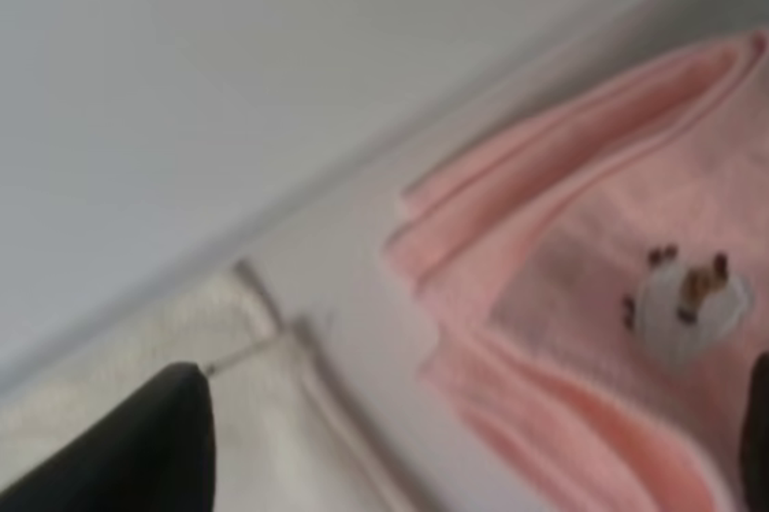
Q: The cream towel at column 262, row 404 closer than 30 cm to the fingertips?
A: Yes
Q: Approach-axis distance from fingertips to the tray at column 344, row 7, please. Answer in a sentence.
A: The approach-axis offset between the TCP and the tray at column 344, row 7 is 12.5 cm.
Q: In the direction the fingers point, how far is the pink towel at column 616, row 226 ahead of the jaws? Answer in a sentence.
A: Measured along the approach axis, the fingertips are short of the pink towel at column 616, row 226 by 11.6 cm.
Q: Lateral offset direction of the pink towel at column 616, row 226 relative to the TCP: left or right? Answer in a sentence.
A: To grasp the pink towel at column 616, row 226, the jaws have to slide right.
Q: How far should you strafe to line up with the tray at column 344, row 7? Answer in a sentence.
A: The arm's lateral step to align the jaws with the tray at column 344, row 7 is 3.0 cm to the left.
